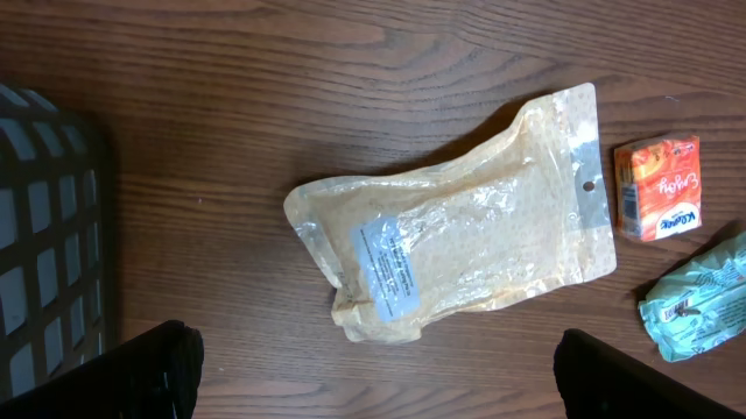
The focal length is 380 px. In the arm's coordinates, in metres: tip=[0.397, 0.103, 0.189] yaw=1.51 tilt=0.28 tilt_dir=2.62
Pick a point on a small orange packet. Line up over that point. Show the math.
Small orange packet: at (656, 162)
Going straight down, the gripper lands at: (341, 209)
Error right in the picture ≈ 0.234 m
Error up in the picture ≈ 0.032 m
Picture right, in the arm's axes = (cos(yaw), sin(yaw)) = (cos(1.51), sin(1.51)) = (0.061, 0.998)
Picture up, in the arm's axes = (-sin(yaw), cos(yaw)) = (-0.998, 0.061)
Move = error right × picture right + error up × picture up = 0.234 × (0.061, 0.998) + 0.032 × (-0.998, 0.061) = (-0.018, 0.235) m
New position = tip + move = (0.397, 0.103) + (-0.018, 0.235) = (0.379, 0.338) m
Length of the move = √((-0.018)² + 0.235²) = 0.236 m
Lined up already (within 0.02 m)? 0.236 ≥ 0.02, so no
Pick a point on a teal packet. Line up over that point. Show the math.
Teal packet: at (692, 309)
Going straight down, the gripper lands at: (341, 209)
Error right in the picture ≈ 0.299 m
Error up in the picture ≈ -0.093 m
Picture right, in the arm's axes = (cos(yaw), sin(yaw)) = (cos(1.51), sin(1.51)) = (0.061, 0.998)
Picture up, in the arm's axes = (-sin(yaw), cos(yaw)) = (-0.998, 0.061)
Move = error right × picture right + error up × picture up = 0.299 × (0.061, 0.998) + (-0.093) × (-0.998, 0.061) = (0.111, 0.293) m
New position = tip + move = (0.397, 0.103) + (0.111, 0.293) = (0.508, 0.396) m
Length of the move = √(0.111² + 0.293²) = 0.313 m
Lined up already (within 0.02 m)? 0.313 ≥ 0.02, so no
